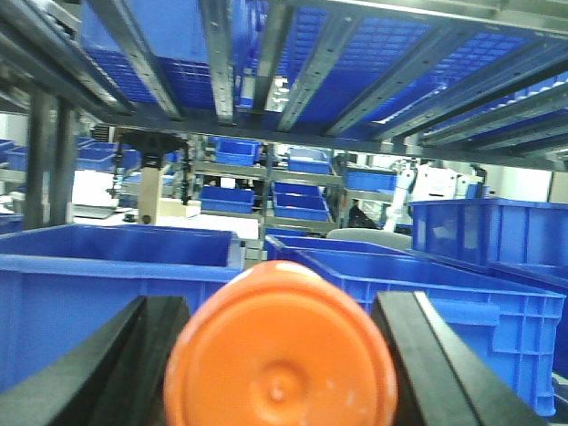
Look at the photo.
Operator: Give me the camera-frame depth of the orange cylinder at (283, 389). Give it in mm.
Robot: 86 mm
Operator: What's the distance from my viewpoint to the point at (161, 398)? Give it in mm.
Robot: 93 mm
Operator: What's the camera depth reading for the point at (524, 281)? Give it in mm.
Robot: 951 mm
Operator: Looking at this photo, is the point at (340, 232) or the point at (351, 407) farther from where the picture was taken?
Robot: the point at (340, 232)
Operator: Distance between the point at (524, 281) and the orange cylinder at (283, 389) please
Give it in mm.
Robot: 1004 mm
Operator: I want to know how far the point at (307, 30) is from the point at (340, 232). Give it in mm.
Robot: 1303 mm
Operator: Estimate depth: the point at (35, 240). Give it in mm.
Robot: 725 mm
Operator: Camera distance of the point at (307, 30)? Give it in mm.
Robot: 739 mm
